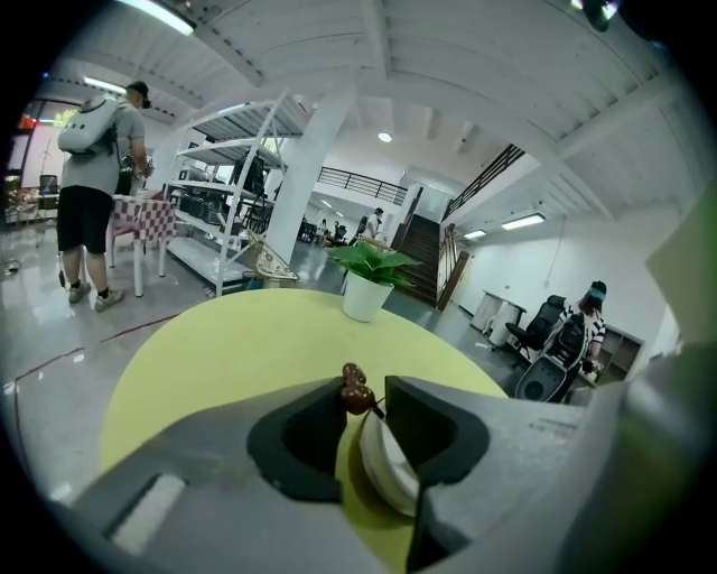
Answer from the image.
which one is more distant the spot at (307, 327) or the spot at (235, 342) the spot at (307, 327)
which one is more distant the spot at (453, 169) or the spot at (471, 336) the spot at (453, 169)
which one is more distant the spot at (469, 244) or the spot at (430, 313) the spot at (469, 244)
